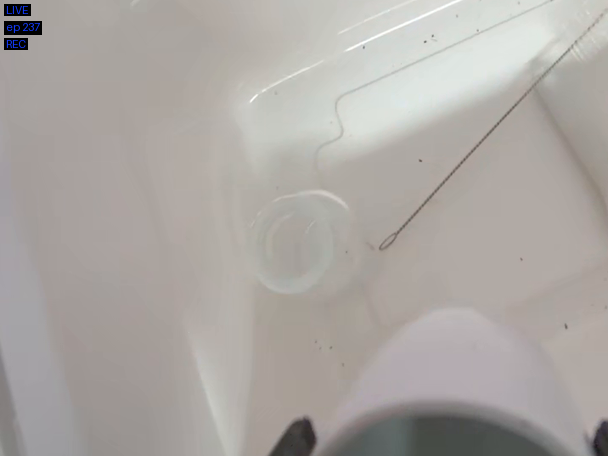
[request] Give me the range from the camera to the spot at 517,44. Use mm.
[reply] Around 291 millimeters.
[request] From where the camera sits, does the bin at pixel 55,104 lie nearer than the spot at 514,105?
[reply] Yes.
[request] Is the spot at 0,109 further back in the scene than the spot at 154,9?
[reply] No.
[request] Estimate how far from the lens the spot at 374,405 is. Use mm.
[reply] Around 81 millimeters.
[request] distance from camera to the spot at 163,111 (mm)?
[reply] Around 242 millimeters.
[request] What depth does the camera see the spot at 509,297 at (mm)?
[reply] Around 286 millimeters.
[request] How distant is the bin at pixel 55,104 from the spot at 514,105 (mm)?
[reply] Around 212 millimeters.
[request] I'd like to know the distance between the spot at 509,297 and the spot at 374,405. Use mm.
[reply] Around 226 millimeters.
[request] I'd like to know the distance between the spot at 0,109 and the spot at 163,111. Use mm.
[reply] Around 85 millimeters.
